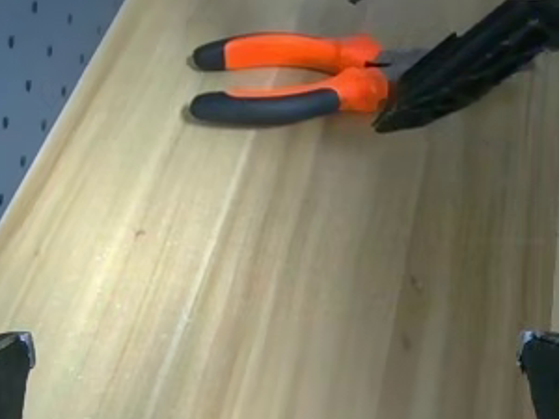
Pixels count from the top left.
- From where the camera stands, is point column 183, row 157 or point column 502, row 324 closer?
- point column 502, row 324
- dist point column 230, row 244 to point column 272, row 6, in millimetres?
- 161 millimeters
- Point column 429, row 343 is how far from point column 183, row 157, in millimetres?
- 141 millimeters
- I need to know: is point column 323, row 369 nearer the camera than point column 272, row 6 is?
- yes
- Estimate how far from the lens point column 379, row 326 is. Measure in millimetres.
- 285 millimeters
- I want to know how far point column 323, row 369 is from point column 379, row 326. Measure in millimetres.
- 29 millimeters
